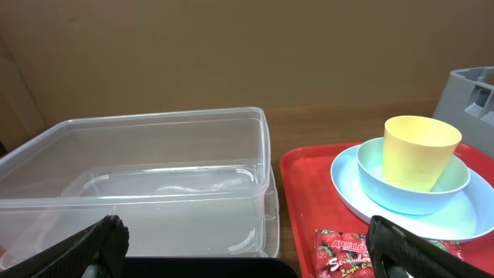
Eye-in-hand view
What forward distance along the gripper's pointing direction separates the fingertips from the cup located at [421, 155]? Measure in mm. 168 mm
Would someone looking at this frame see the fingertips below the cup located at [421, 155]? yes
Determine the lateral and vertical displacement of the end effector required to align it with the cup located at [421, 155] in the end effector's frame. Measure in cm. 19.2 cm to the right and 6.4 cm down
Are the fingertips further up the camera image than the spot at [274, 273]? yes
